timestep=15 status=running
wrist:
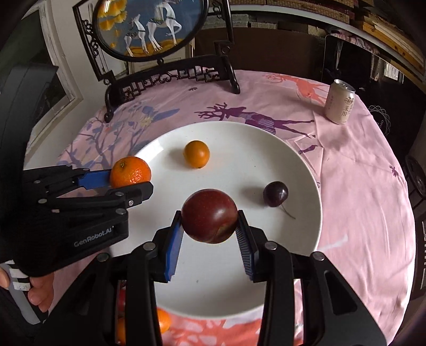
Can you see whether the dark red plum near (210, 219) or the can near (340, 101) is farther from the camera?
can
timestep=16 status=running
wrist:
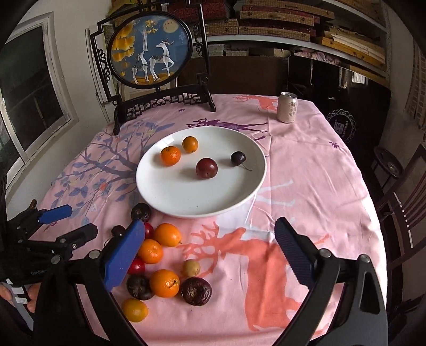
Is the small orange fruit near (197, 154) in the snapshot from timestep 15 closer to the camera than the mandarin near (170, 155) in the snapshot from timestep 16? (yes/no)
yes
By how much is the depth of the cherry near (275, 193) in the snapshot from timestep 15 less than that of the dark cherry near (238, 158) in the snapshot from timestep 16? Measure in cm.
15
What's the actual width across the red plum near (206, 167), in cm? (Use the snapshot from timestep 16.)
4
